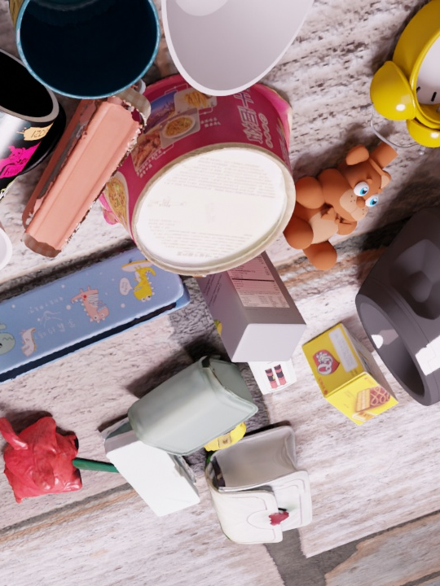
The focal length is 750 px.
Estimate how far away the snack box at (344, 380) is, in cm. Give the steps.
Opposite edges: (322, 332), (372, 418)
True size ≈ 12.3 cm
Size in pixels = √((372 − 322)² + (418 − 332)²) = 99 px
Distance = focal length × true size ÷ size in pixels = 750 × 12.3 ÷ 99 = 93.2 cm
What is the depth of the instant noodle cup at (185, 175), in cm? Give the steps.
Opposite edges: (179, 75), (179, 274)
True size ≈ 16.7 cm
Size in pixels = 274 − 75 = 199 px
Distance = focal length × true size ÷ size in pixels = 750 × 16.7 ÷ 199 = 62.9 cm
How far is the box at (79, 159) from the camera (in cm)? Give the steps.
Opposite edges: (139, 82), (45, 256)
True size ≈ 15.4 cm
Size in pixels = √((139 − 45)² + (256 − 82)²) = 198 px
Distance = focal length × true size ÷ size in pixels = 750 × 15.4 ÷ 198 = 58.3 cm
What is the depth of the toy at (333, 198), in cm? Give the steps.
Opposite edges: (391, 146), (309, 261)
True size ≈ 13.2 cm
Size in pixels = √((391 − 309)² + (261 − 146)²) = 141 px
Distance = focal length × true size ÷ size in pixels = 750 × 13.2 ÷ 141 = 70.2 cm
